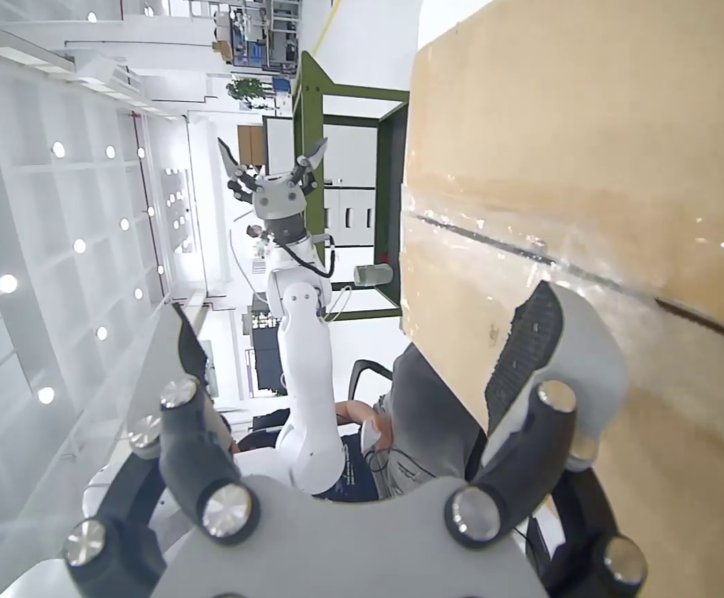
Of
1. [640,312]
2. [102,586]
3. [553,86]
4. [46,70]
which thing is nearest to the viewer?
[102,586]

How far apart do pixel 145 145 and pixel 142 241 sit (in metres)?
1.76

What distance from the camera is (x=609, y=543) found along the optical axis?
0.205 feet

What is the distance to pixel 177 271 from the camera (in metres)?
6.30

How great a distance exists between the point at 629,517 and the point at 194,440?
0.15 m

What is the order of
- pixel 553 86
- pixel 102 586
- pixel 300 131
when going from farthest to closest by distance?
pixel 300 131
pixel 553 86
pixel 102 586

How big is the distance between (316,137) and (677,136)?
85.2 cm

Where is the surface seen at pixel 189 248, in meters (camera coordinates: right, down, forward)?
(-3.350, -0.959, 6.218)

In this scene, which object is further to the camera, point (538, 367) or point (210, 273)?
point (210, 273)

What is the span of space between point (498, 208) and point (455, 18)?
0.42 meters

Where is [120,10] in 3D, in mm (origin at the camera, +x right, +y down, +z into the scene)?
(-3986, -4726, 4787)

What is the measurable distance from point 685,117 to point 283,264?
0.44 metres

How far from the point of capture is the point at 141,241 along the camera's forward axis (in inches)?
235.57

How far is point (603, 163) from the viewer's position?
110 mm

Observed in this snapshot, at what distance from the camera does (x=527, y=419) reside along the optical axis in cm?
7.2

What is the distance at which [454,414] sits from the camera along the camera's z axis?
2.394 ft

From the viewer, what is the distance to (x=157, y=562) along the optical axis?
65mm

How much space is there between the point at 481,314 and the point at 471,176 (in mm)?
82

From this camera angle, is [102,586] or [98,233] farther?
[98,233]

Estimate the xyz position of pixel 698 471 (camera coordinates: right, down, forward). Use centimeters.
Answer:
(9.9, 5.1, 8.8)

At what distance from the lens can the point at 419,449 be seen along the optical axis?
0.75 meters

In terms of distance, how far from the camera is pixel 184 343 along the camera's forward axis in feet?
0.33

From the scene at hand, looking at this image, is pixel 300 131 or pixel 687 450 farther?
pixel 300 131
